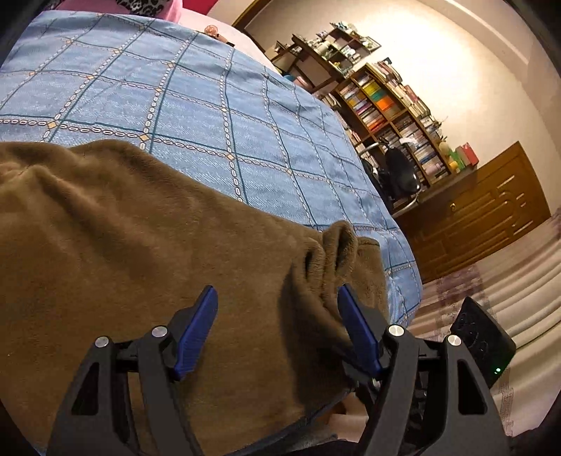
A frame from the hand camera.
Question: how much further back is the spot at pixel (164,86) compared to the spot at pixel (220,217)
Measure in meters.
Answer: about 0.08 meters

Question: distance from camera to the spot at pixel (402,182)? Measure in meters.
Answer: about 1.57 meters

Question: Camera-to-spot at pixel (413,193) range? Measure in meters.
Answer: about 1.61 meters

